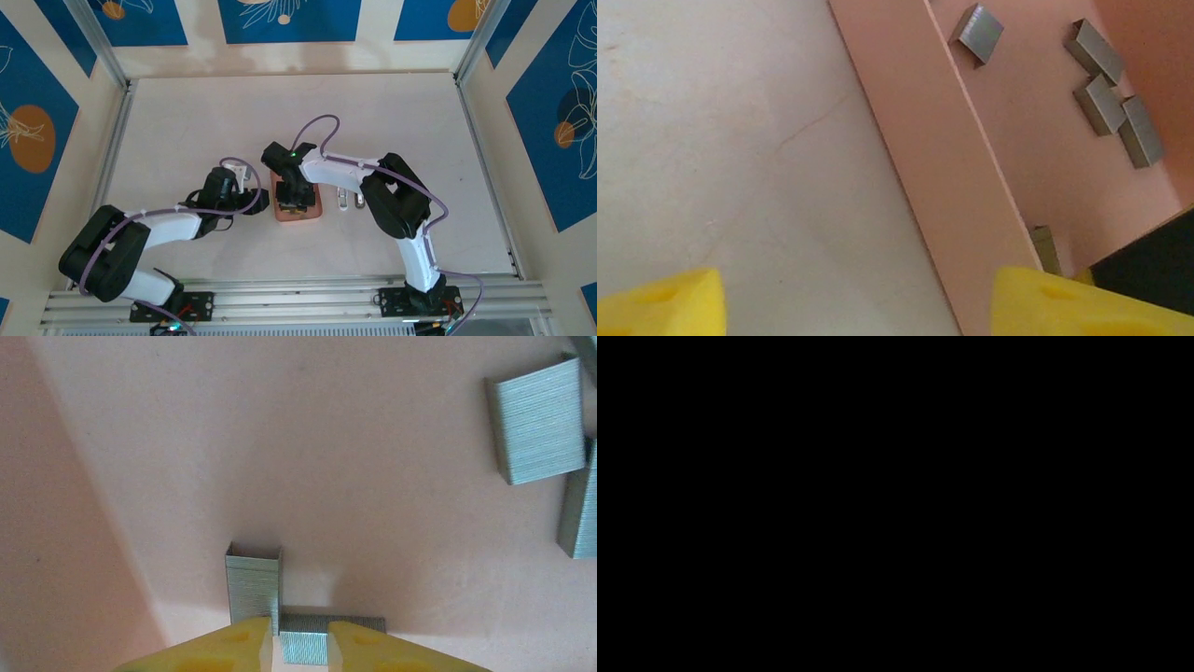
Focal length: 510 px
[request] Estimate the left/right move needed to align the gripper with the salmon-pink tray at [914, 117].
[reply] right 0.5 inches
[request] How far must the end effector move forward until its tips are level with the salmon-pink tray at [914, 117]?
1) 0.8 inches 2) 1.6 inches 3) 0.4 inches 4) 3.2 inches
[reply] 2
